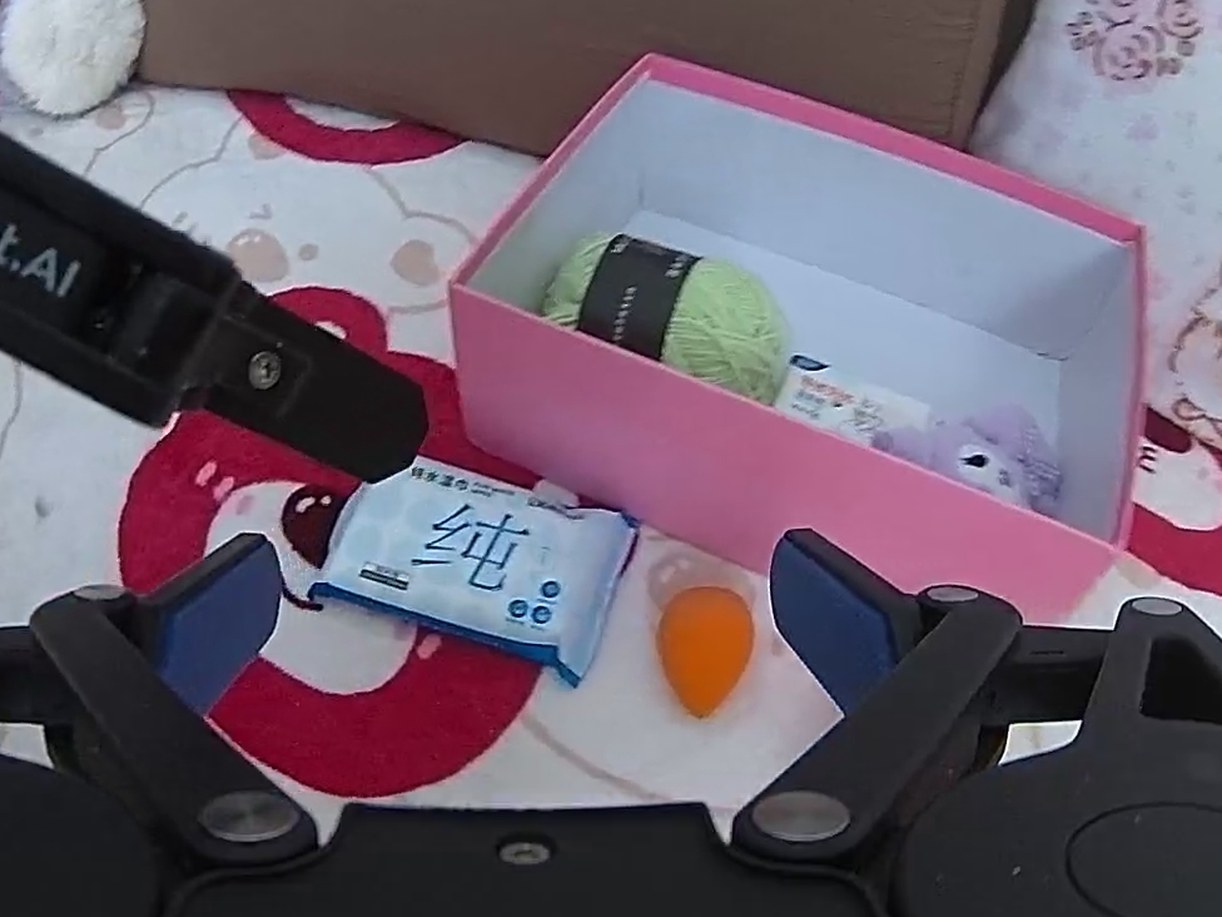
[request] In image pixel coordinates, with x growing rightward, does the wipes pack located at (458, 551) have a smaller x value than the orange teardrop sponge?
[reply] yes
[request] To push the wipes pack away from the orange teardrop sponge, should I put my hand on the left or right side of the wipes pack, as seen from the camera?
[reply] right
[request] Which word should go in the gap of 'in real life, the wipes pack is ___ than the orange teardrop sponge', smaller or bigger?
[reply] bigger
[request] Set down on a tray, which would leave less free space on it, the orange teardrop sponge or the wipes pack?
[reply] the wipes pack
